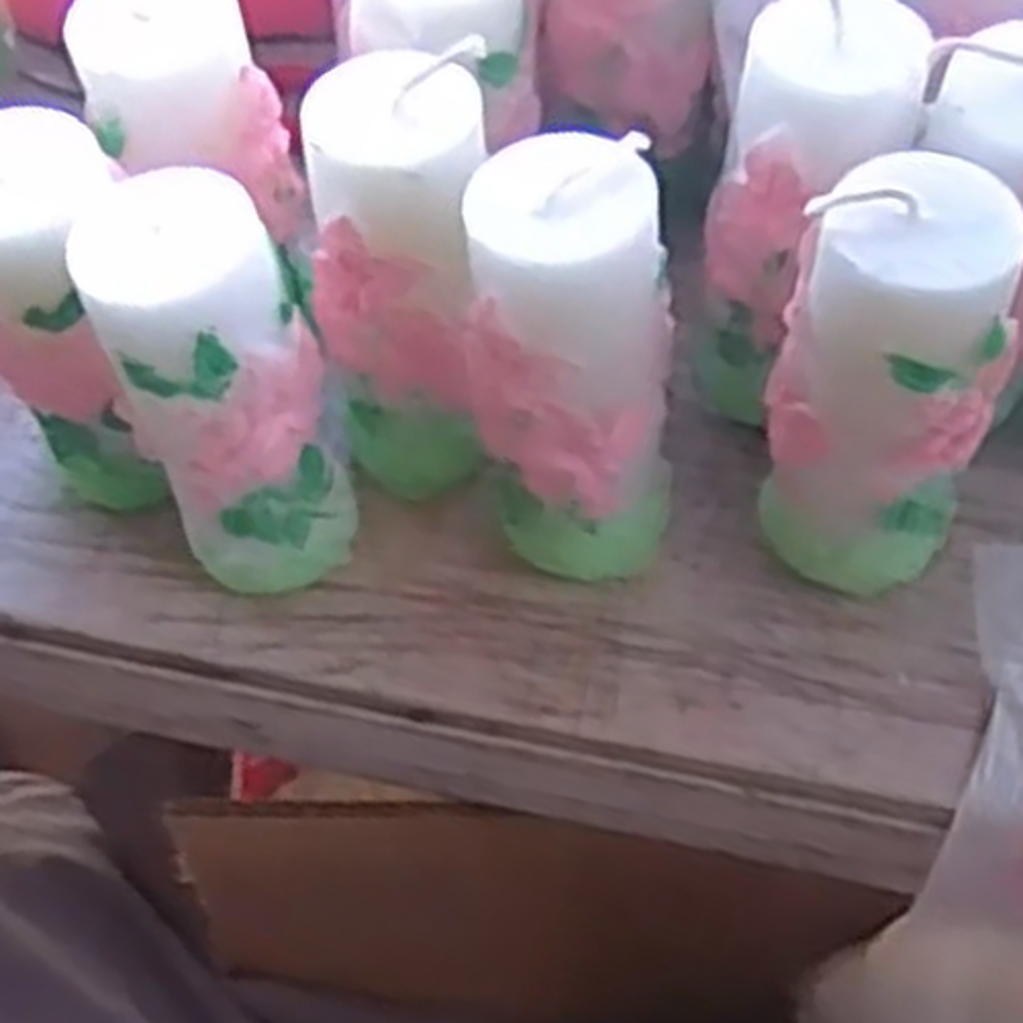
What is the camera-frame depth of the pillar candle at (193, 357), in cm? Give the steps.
Edge pixels: (139, 173), (306, 587)
Physical size parallel to the image plane ≈ 9.9 cm
Size in pixels = √((306 - 139)² + (587 - 173)²) = 446 px
Focal length ≈ 1500 px
Distance from the camera = focal length × physical size / size in pixels = 1500 × 9.9 / 446 = 33.3 cm
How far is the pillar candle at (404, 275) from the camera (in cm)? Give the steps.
Edge pixels: (402, 49), (399, 495)
Physical size parallel to the image plane ≈ 10.1 cm
Size in pixels = √((402 - 399)² + (495 - 49)²) = 446 px
Distance from the camera = focal length × physical size / size in pixels = 1500 × 10.1 / 446 = 34.0 cm
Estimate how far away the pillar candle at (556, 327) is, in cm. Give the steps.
Edge pixels: (561, 131), (584, 581)
Physical size parallel to the image plane ≈ 9.8 cm
Size in pixels = √((584 - 561)² + (581 - 131)²) = 451 px
Distance from the camera = focal length × physical size / size in pixels = 1500 × 9.8 / 451 = 32.6 cm
